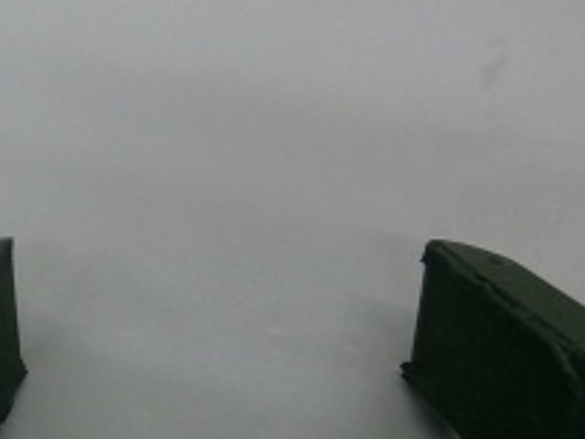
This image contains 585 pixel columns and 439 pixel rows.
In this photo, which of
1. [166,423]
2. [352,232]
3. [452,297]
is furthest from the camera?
[352,232]

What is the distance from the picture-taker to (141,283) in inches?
5.26

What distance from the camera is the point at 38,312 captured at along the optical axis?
0.414ft

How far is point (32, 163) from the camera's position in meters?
0.14

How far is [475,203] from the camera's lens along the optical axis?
158mm

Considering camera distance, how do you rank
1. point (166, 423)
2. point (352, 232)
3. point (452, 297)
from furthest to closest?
point (352, 232)
point (166, 423)
point (452, 297)

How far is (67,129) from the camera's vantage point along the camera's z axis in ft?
0.49

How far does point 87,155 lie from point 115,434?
2.66 inches

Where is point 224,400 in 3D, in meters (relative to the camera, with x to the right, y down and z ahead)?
(-0.014, 0.037, 0.124)

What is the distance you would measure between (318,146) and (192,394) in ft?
0.23

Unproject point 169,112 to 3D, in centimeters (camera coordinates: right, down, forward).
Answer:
(-3.2, -2.7, 15.7)

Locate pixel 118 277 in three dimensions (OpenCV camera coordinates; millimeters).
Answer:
(-39, 13, 133)

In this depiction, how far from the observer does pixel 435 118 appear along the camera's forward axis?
0.17 meters

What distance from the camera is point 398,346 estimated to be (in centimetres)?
13.6

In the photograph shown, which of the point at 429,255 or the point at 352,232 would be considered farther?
the point at 352,232

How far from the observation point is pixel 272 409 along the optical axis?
0.412ft

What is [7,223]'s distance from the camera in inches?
5.29

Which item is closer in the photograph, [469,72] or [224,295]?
[224,295]

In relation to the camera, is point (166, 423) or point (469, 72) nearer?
point (166, 423)

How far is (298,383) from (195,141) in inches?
2.53

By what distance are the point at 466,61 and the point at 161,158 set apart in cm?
8.6

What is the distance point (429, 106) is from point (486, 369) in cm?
9.4
